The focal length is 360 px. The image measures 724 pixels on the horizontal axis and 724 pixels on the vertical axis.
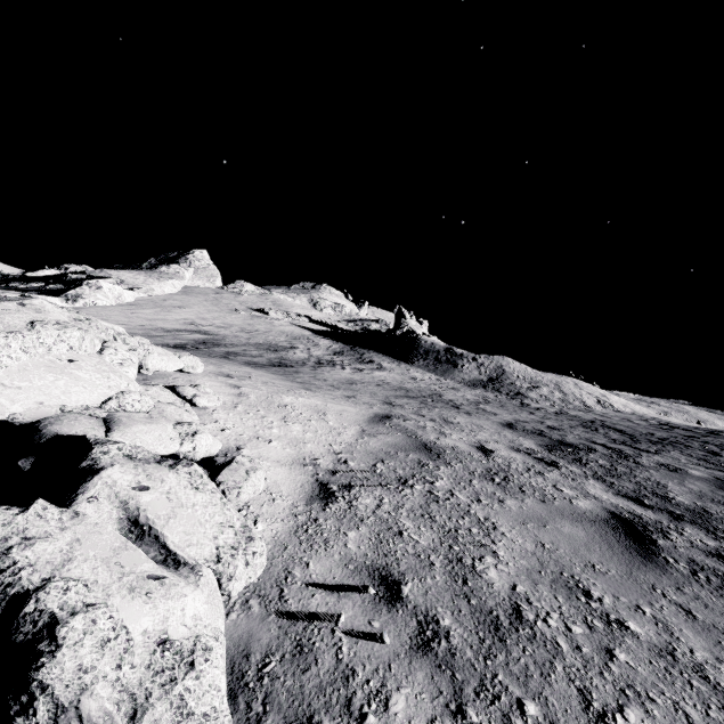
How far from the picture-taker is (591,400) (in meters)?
24.0

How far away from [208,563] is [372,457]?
298 cm

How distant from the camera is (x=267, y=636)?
192 cm

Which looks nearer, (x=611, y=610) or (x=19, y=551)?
(x=19, y=551)

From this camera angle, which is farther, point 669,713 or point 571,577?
point 571,577

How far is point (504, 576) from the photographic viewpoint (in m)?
2.67

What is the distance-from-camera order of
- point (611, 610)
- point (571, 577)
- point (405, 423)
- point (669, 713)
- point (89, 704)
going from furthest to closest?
point (405, 423) → point (571, 577) → point (611, 610) → point (669, 713) → point (89, 704)

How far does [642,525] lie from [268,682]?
407cm

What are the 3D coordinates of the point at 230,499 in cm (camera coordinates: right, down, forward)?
(-96, 102, 269)

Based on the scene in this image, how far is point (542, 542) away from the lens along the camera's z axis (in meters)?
3.22

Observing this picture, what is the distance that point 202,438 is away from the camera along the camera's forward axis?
10.2ft

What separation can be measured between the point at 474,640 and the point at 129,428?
2757 millimetres

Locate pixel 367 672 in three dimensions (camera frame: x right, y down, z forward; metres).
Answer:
(0.03, 1.54, 1.79)

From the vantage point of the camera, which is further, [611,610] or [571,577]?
[571,577]

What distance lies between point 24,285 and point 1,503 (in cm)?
3951

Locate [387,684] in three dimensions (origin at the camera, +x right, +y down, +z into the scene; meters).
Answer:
(0.12, 1.55, 1.74)

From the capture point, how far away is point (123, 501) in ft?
6.58

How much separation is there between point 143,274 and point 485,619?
142 feet

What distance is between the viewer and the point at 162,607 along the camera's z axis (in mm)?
1565

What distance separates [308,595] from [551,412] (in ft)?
51.3

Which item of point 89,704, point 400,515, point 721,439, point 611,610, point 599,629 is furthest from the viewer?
point 721,439

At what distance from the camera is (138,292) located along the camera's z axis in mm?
32132

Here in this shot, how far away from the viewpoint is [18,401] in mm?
2581
